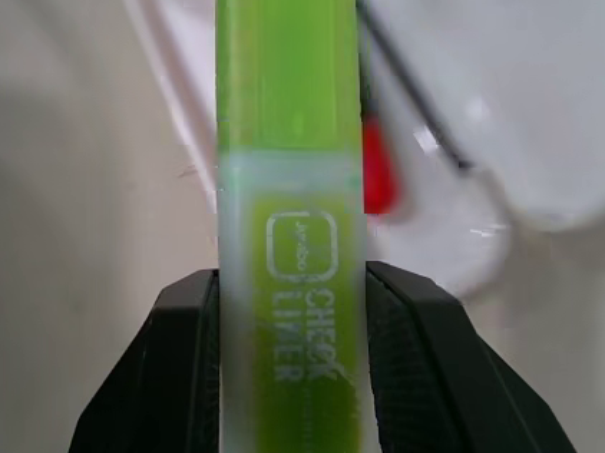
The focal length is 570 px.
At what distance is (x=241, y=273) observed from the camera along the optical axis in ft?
0.296

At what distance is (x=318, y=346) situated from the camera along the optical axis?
9.0 cm

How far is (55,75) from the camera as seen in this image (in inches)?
10.01

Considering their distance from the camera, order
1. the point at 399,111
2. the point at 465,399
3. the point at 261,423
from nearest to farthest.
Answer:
the point at 465,399, the point at 261,423, the point at 399,111

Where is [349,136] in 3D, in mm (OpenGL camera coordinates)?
(8, 15, -99)

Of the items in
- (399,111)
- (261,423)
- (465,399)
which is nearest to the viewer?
(465,399)

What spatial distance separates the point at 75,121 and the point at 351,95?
0.605 ft

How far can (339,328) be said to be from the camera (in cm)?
9.1

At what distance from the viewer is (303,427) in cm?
8.7

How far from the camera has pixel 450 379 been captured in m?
0.066

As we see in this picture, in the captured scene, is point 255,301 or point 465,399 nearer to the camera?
point 465,399

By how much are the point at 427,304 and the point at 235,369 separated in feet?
0.103

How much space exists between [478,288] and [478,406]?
14.1cm

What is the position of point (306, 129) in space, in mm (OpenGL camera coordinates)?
(0, 16, -97)

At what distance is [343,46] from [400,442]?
0.066 meters

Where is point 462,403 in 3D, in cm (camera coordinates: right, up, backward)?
(1.7, -2.0, -6.4)

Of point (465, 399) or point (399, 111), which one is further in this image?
point (399, 111)

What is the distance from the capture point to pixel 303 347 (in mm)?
89

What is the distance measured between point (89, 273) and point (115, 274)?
0.038 feet

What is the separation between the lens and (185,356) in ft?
0.222

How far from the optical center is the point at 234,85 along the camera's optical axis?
0.097 meters

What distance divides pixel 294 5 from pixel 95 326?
16.3cm
